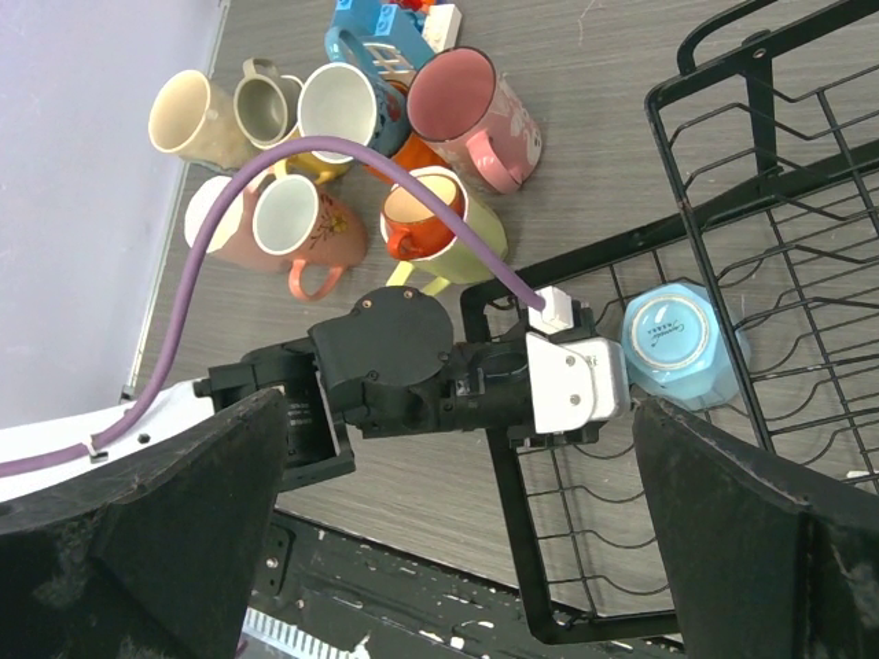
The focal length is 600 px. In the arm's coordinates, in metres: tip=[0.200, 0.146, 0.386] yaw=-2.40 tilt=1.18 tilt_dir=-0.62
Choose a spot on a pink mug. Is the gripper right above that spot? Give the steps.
Pink mug: at (471, 122)
Spot straight below the gripper: (671, 462)
Offset right in the image ≈ -0.117 m
Offset up in the image ≈ 0.267 m
Image right, in the arm's axes = (cos(yaw), sin(yaw)) = (cos(-2.40), sin(-2.40)) = (-0.737, -0.675)
Image up, in the arm's axes = (-sin(yaw), cos(yaw)) = (0.675, -0.737)
Move = offset right × image right + offset up × image up = -0.117 × (-0.737, -0.675) + 0.267 × (0.675, -0.737) = (0.266, -0.118) m
New position = tip + move = (0.200, 0.146) + (0.266, -0.118) = (0.466, 0.028) m
Distance to move = √(0.266² + (-0.118)²) = 0.291 m
Lined up (within 0.02 m)? 0.291 ≥ 0.02, so no
